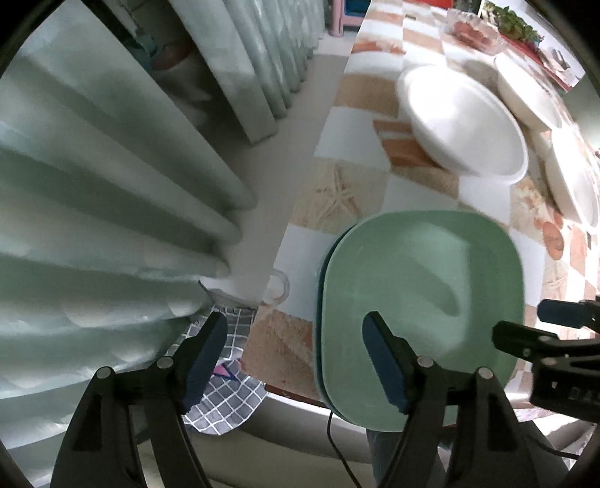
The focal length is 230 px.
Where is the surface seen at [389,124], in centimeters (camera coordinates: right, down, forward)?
(8.8, -12.0, 17.4)

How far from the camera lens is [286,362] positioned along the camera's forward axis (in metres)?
0.158

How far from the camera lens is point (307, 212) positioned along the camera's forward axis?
172mm

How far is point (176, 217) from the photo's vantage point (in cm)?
49.3

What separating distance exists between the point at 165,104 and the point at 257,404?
0.729 meters

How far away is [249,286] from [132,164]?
0.541 metres

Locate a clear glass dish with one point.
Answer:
[474, 29]

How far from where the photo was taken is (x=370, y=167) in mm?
171

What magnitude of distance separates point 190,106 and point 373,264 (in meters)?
1.247

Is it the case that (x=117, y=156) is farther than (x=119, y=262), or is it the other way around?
(x=119, y=262)

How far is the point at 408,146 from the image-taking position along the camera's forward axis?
0.169m

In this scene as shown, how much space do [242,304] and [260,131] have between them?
0.619 metres

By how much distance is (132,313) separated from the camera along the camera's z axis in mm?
379

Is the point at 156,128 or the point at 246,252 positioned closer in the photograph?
the point at 156,128

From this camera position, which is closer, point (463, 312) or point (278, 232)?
point (463, 312)

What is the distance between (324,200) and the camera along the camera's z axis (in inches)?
6.76

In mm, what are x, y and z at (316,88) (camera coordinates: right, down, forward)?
(99, -748, 830)

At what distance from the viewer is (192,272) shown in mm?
590
